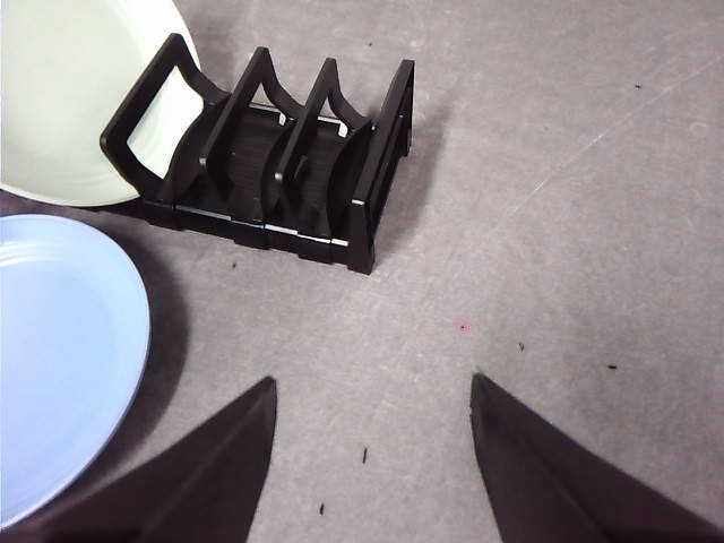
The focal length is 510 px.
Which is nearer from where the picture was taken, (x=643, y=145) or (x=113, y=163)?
(x=113, y=163)

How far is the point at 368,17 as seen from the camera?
1.542ft

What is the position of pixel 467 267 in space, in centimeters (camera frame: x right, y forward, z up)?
(6.5, 34.2, 0.2)

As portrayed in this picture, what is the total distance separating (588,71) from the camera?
1.396ft

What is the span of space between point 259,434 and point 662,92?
1.433 feet

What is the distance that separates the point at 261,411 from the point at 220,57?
42.2 centimetres

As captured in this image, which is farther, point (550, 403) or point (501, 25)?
point (501, 25)

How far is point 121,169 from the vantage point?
31.7 cm

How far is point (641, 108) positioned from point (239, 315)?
0.35 metres

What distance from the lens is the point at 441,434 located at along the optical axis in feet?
0.95

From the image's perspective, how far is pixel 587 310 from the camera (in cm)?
32.4

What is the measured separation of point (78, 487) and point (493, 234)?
0.968ft

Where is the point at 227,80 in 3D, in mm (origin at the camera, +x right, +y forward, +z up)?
(-122, 437, 161)

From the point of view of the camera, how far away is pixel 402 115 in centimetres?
35.1

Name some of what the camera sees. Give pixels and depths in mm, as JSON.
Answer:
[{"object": "dark grey table", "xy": [566, 203], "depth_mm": 364}]

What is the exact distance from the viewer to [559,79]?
423 mm

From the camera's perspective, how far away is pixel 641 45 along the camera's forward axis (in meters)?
0.44

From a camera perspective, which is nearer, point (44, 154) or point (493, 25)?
point (44, 154)
